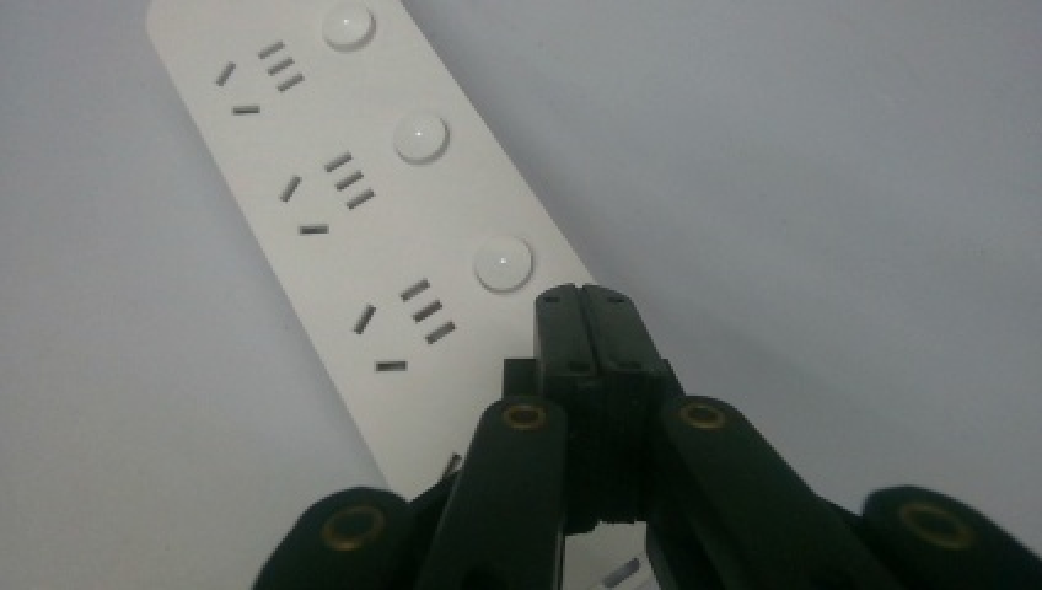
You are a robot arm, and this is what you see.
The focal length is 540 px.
[request] the round button seen at <505, 254>, width
[reply] Something like 0.014 m.
[request] please estimate depth for the round button seen at <505, 254>
[reply] The camera is 0.130 m from the round button seen at <505, 254>.
